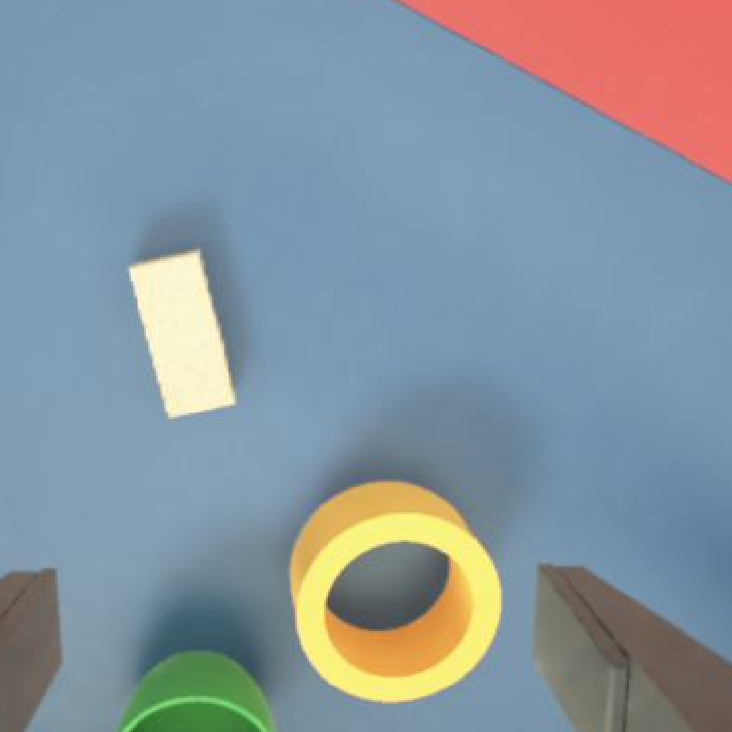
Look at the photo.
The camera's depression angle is 75°.
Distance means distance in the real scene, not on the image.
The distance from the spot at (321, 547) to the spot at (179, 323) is 12.8 cm.
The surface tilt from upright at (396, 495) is 0°.
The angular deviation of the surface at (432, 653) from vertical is 1°.
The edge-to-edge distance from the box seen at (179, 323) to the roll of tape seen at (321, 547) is 7.7 cm.
